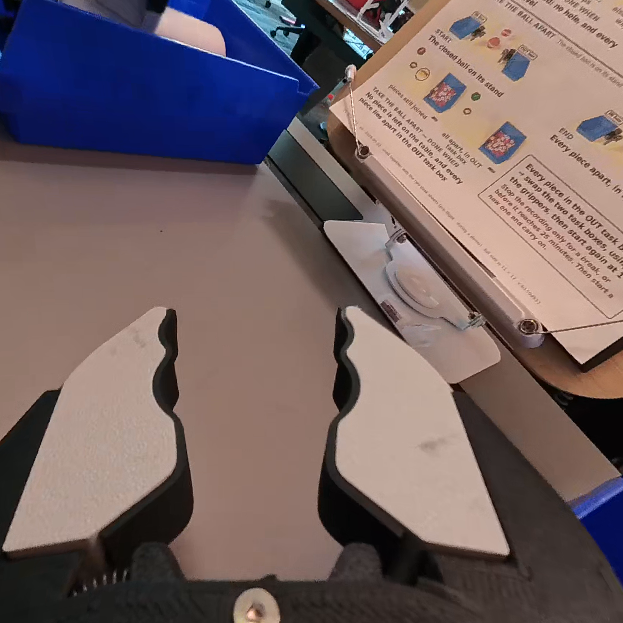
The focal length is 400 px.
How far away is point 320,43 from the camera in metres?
2.463

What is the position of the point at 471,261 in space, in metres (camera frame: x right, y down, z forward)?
(0.114, -0.034, 0.323)

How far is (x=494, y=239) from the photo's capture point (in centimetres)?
33.0

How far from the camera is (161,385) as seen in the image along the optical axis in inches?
3.50

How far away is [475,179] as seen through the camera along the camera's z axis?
0.343 metres

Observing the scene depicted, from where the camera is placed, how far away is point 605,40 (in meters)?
0.338

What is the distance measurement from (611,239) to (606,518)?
0.699ft

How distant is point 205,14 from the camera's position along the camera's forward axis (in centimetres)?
50.1

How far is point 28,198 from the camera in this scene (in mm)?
254

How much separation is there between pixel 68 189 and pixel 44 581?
11.92 inches

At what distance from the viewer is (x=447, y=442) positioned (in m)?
0.082

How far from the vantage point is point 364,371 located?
9.9 cm

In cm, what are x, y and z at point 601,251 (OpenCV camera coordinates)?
(19.7, -3.9, 31.8)

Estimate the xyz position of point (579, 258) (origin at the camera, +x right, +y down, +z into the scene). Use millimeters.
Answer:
(184, -35, 320)
